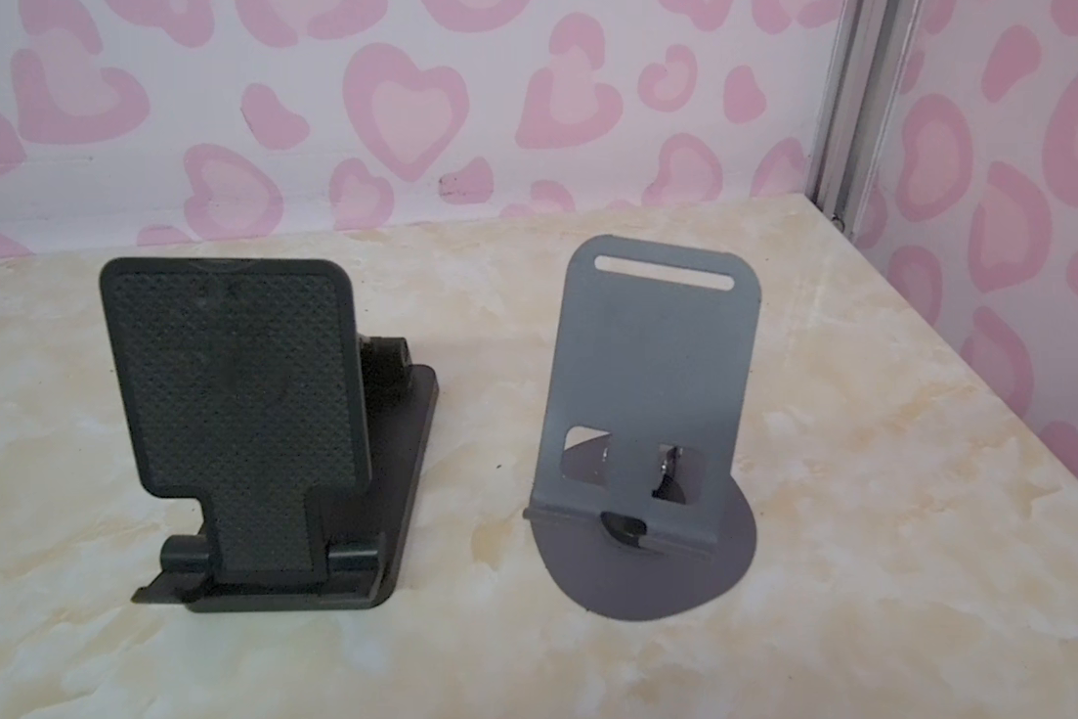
Determine the length of the grey phone stand at (640,514). Use cm. about 11.7cm
What distance is there between the black folding phone stand at (281,412) and the grey phone stand at (640,514) (cm)? about 11.0cm
Does the grey phone stand at (640,514) surpass 3cm in width? yes
